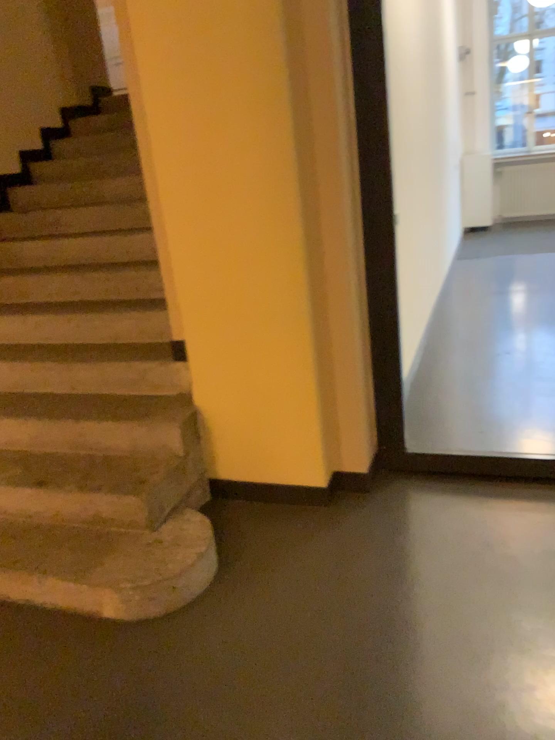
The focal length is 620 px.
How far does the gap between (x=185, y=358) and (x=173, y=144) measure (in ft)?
2.77

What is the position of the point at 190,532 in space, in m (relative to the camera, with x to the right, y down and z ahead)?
(-0.31, 0.62, 2.27)

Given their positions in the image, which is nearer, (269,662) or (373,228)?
(269,662)

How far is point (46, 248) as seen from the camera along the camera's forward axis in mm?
3826

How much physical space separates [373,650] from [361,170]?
65.9 inches

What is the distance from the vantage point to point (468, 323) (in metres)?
4.73

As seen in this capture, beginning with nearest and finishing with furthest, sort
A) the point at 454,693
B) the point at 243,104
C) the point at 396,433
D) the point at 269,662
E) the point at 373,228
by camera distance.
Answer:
1. the point at 454,693
2. the point at 269,662
3. the point at 243,104
4. the point at 373,228
5. the point at 396,433

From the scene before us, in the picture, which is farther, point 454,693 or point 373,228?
point 373,228

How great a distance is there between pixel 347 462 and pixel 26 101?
3.77 metres

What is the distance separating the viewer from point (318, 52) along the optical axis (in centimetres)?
215

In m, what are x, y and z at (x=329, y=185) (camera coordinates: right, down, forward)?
(0.20, -0.65, 2.28)

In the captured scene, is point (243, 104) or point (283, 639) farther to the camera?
point (243, 104)

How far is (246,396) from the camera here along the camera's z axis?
2553mm

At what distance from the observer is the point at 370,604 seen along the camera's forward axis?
2.02 metres

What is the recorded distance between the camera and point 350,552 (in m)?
2.28

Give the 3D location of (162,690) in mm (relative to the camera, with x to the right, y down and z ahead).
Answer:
(-327, 940, 1774)

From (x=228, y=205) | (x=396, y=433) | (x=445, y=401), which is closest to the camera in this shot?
(x=228, y=205)

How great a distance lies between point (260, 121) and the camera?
216cm

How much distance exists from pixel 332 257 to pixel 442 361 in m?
1.95

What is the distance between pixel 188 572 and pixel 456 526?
102cm

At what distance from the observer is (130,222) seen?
12.7 ft

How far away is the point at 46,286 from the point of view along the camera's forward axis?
11.7 feet

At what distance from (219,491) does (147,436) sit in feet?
1.37
